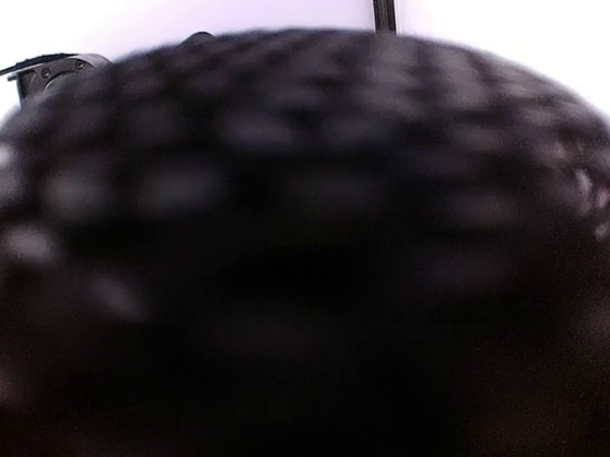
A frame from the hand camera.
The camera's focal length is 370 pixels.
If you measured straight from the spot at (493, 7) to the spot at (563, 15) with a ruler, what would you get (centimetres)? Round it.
12 centimetres
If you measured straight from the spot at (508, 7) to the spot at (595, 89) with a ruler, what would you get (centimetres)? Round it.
17 centimetres
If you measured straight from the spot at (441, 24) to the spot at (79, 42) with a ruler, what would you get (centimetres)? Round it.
57 centimetres
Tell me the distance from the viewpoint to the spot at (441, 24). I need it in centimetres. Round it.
55 centimetres
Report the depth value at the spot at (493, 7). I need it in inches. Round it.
18 inches
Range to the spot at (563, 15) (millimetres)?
362 millimetres
